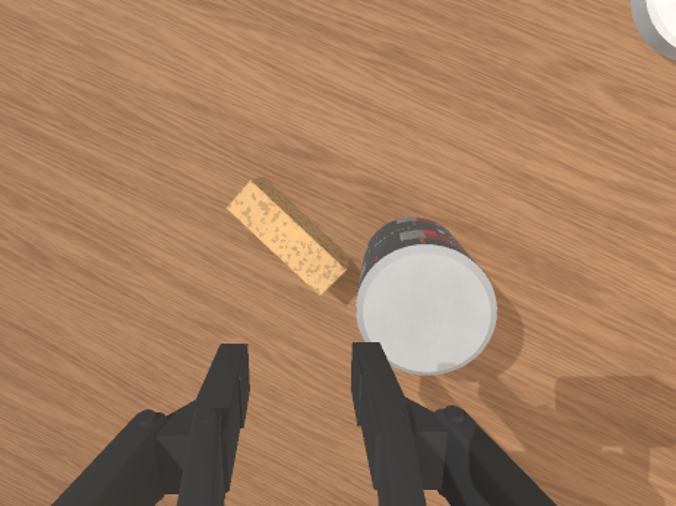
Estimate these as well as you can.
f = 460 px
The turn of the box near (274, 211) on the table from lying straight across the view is 43°.
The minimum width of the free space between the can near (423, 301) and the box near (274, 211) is 0.4 inches.
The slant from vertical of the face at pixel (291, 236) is 90°.
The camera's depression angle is 76°.
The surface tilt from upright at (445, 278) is 90°.
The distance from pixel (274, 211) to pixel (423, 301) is 4.9 inches.
